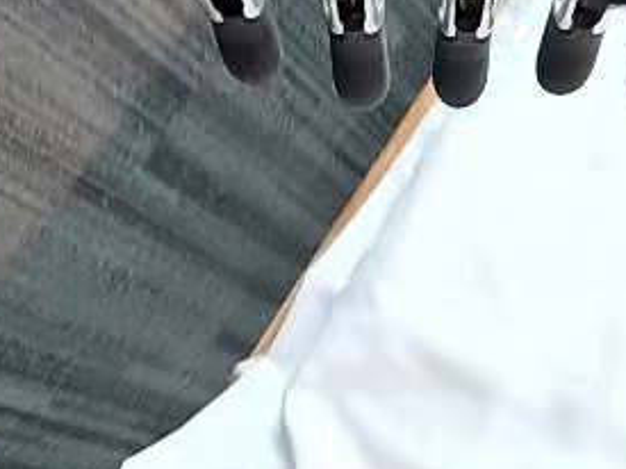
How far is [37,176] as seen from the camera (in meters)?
0.637

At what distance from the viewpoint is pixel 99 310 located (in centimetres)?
71.0

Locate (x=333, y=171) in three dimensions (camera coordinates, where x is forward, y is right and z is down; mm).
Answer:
(809, 25, -70)

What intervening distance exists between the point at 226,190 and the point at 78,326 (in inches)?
7.19

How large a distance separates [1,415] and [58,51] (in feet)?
1.053

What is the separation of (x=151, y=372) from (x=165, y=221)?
16.1cm

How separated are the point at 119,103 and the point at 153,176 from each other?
0.073m

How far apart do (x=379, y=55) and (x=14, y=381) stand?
60.4 centimetres

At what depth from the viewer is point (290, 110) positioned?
752 millimetres

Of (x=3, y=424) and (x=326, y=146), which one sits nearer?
(x=3, y=424)

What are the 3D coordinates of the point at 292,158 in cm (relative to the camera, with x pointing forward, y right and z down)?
(77.4, -1.9, -8.1)

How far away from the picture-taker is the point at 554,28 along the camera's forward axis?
15.4 cm

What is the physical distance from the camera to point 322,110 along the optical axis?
0.773 m

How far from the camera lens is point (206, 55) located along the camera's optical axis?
683mm

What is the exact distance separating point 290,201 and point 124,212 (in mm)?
175

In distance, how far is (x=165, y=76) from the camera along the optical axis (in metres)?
0.666

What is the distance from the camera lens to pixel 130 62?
2.122 ft

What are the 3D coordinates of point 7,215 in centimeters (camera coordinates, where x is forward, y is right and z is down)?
(63.4, -23.7, -1.5)

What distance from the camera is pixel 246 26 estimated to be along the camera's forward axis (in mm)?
163
